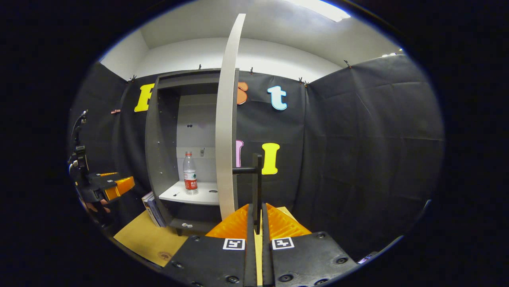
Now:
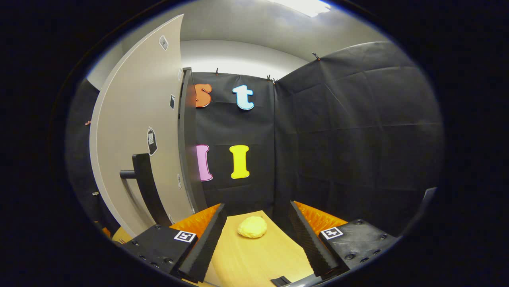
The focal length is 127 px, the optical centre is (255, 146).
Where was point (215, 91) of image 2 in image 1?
[251, 89]
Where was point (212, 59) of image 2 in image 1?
[246, 57]
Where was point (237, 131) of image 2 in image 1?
[270, 129]
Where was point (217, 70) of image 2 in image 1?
[252, 69]
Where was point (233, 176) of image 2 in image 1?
[262, 172]
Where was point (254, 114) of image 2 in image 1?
[286, 115]
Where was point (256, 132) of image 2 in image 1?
[287, 132]
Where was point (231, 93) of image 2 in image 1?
[266, 93]
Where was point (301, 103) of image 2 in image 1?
[332, 108]
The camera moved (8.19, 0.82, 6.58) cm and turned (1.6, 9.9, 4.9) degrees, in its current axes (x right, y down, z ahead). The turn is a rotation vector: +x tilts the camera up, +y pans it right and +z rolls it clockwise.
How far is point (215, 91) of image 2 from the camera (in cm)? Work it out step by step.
Same point in image 1: (251, 89)
Lens distortion: too large to triangulate
Depth ≈ 100.3 cm
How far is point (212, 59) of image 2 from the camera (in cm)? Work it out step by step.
Same point in image 1: (246, 57)
Lens distortion: too large to triangulate
Depth ≈ 101.6 cm
